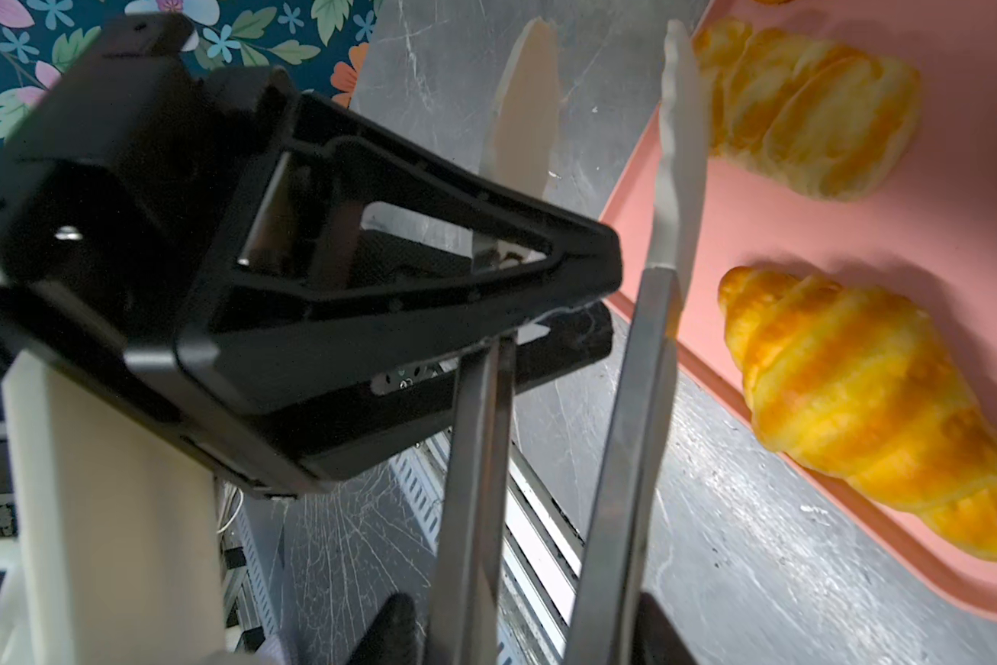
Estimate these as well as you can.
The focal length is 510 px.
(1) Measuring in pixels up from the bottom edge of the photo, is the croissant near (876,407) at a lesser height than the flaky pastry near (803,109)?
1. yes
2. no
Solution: 1
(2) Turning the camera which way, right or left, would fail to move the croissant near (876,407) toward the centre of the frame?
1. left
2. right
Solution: 1
